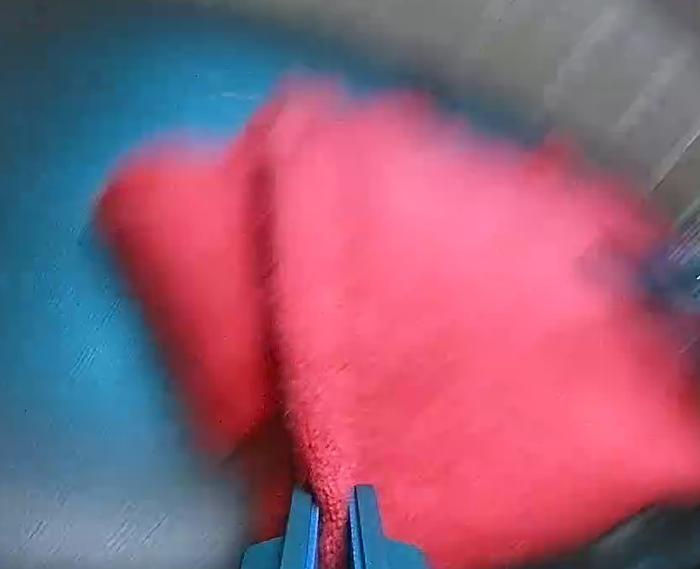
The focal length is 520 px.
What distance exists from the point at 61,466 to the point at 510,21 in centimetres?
84.6

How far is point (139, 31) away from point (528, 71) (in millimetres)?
688

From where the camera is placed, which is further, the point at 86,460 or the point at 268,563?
the point at 86,460

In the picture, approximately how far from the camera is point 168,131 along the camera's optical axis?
10.31 inches

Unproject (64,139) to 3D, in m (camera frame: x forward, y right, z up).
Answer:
(0.223, -0.140, 0.077)

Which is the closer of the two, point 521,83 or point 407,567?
point 407,567

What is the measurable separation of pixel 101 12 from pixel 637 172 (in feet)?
3.412

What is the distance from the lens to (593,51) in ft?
2.527

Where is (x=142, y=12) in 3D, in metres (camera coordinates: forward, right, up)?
(0.352, -0.163, 0.224)

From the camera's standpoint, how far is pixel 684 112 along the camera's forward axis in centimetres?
85.7

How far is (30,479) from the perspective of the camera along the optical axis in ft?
0.392

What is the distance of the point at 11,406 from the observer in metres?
0.130

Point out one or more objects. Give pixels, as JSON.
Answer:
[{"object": "red sweater", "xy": [427, 297]}]

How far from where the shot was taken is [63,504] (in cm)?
12.0

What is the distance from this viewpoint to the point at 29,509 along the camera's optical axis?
4.48 inches

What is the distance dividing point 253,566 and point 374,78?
1.473ft

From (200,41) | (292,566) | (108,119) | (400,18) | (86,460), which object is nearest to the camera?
(292,566)

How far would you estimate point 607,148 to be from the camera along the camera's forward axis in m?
0.938
